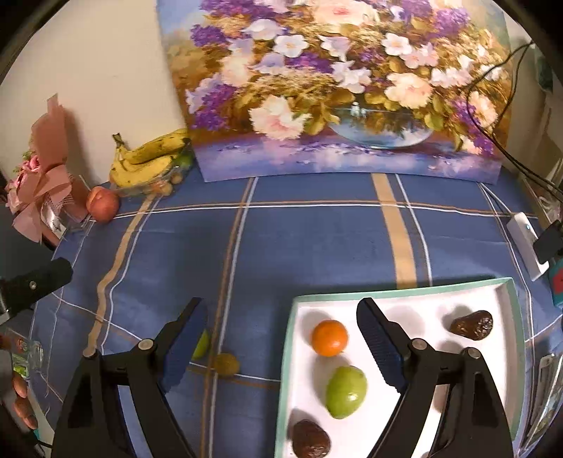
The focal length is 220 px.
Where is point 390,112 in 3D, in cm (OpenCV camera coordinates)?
(15.7, -18.4, 23.9)

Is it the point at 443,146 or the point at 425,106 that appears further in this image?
the point at 443,146

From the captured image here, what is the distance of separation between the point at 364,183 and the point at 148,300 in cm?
35.5

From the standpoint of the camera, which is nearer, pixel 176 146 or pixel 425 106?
pixel 425 106

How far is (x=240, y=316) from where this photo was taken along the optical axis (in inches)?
8.77

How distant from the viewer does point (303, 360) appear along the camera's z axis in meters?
0.187

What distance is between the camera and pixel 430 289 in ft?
0.579

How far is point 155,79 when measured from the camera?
270 mm

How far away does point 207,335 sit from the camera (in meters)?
0.205

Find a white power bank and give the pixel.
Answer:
(525,243)

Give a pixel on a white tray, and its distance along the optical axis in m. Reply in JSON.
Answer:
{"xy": [386, 293], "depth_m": 0.186}

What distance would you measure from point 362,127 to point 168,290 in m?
0.351

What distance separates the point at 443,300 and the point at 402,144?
230mm

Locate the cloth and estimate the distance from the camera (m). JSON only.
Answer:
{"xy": [258, 252], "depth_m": 0.262}

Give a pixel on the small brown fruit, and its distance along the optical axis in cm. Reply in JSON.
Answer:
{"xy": [226, 364], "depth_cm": 17.9}

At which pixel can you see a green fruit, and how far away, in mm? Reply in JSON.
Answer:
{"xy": [346, 390], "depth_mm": 138}

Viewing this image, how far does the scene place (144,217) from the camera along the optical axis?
1.134 feet

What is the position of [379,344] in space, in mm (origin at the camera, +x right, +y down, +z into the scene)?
(43, 44, 80)

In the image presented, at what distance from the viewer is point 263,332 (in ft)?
0.691

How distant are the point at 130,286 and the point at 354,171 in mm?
392

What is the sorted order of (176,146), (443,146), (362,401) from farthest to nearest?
(176,146) → (443,146) → (362,401)

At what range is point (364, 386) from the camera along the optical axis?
0.456 ft
